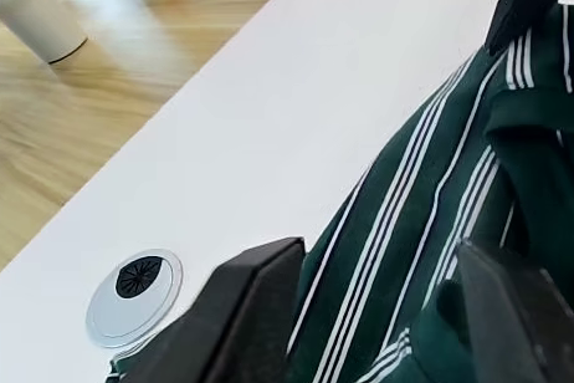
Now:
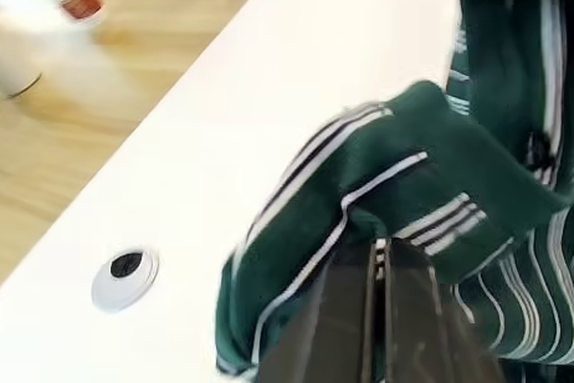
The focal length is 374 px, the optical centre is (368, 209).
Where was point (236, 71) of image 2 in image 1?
[308, 24]
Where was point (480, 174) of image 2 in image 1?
moved
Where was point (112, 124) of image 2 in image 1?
[151, 90]
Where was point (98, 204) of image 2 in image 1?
[117, 188]
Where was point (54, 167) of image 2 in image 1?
[79, 140]
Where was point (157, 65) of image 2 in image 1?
[211, 25]
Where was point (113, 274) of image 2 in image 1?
[119, 290]
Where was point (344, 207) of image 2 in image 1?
moved
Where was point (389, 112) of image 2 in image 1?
moved
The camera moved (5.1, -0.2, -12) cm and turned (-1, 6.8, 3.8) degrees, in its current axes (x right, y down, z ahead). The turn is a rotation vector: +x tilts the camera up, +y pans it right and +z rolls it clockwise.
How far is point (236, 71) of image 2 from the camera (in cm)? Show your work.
Same point in image 1: (308, 24)
Lens distortion: small
Without the rotation = (308, 24) rotated by (1, -6.8, -3.8) degrees = (248, 16)
Parallax in y = 16 − 71 = -55 px
Pixels from centre = 16 − 209 = -193 px
Depth = (focal length × move down − pixels from centre × move ahead) ÷ parallax = (374 × (-0.2) − (-193) × (-12)) ÷ (-55) = (-74.8 − 2316) ÷ (-55) = -2390.8 ÷ (-55) = 43.5 cm
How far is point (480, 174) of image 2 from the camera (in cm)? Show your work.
Same point in image 1: it moved, so can't triangulate
Depth by eye ≈ 10.7 cm
